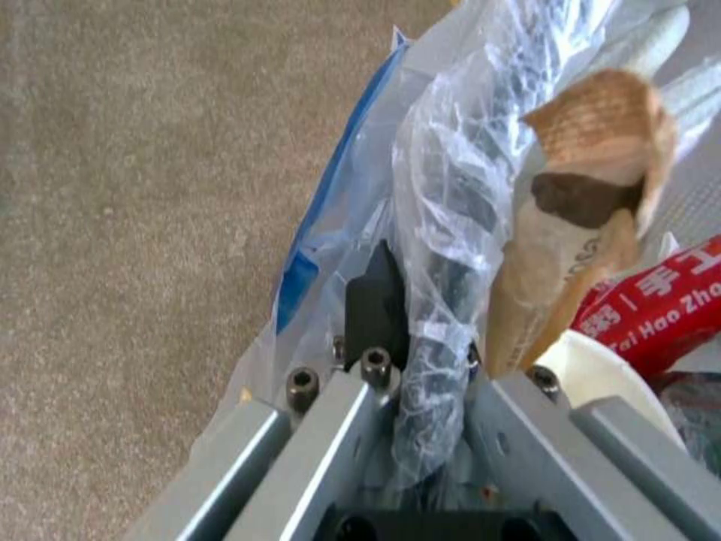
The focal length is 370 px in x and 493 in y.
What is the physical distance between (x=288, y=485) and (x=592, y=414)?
68mm

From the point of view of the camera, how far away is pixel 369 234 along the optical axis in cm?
14.5

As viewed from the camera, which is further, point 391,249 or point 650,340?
point 650,340

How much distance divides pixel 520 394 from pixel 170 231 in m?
0.347

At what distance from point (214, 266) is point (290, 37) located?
24.9cm

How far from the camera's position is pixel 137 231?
1.116 feet

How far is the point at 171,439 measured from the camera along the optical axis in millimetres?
305

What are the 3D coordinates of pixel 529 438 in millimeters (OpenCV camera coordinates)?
(37, 27, 79)

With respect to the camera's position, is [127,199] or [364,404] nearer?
[364,404]

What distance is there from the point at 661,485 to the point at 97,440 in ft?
1.149

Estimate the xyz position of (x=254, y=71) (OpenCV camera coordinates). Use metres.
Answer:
(-0.122, -0.179, 0.432)

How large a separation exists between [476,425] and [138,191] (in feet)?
1.186

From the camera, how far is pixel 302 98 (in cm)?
44.4

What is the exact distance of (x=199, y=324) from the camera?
1.101ft

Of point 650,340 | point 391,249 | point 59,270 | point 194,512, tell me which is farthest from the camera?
point 59,270

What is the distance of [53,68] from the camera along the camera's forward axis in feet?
1.174

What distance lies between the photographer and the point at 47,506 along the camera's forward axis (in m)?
0.268

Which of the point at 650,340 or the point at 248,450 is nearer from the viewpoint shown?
the point at 248,450

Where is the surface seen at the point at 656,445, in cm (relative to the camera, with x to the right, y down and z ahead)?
(6.2, 2.7, 7.5)

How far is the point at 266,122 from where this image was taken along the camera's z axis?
418 millimetres

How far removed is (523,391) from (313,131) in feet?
1.290

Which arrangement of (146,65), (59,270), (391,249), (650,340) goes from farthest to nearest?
1. (146,65)
2. (59,270)
3. (650,340)
4. (391,249)

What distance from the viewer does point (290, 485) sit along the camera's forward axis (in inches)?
2.75
